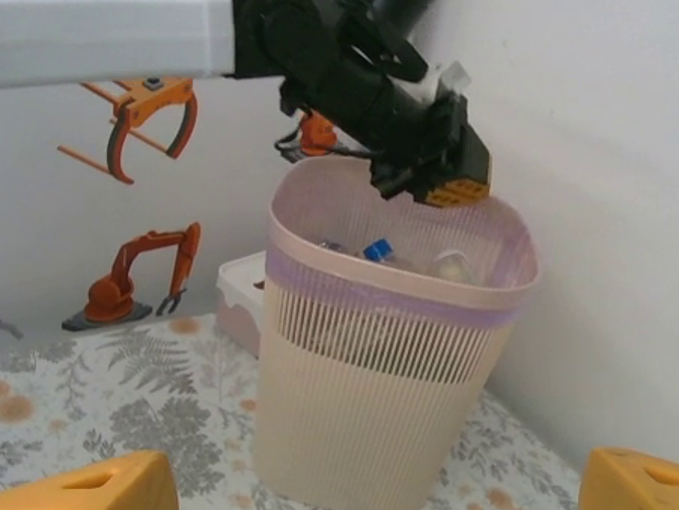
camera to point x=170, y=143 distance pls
Approx. 80.1 centimeters
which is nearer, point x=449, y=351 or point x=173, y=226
Point x=449, y=351
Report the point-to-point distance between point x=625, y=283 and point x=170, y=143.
Approx. 60.7 centimeters
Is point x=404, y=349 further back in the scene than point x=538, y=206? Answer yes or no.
No
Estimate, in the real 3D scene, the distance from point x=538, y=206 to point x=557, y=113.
Approx. 12.4 centimeters
